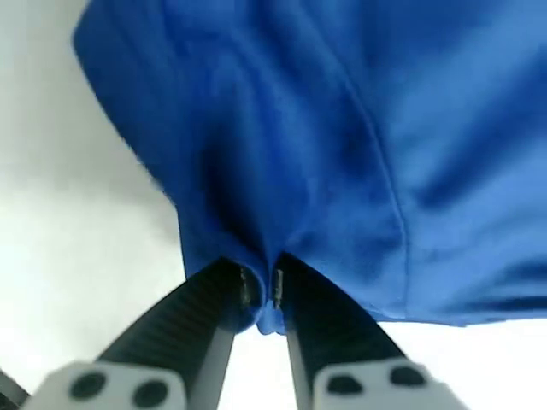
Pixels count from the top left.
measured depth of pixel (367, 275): 139mm
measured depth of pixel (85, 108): 117mm
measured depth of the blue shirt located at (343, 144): 115mm
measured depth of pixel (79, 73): 112mm
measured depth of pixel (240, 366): 173mm
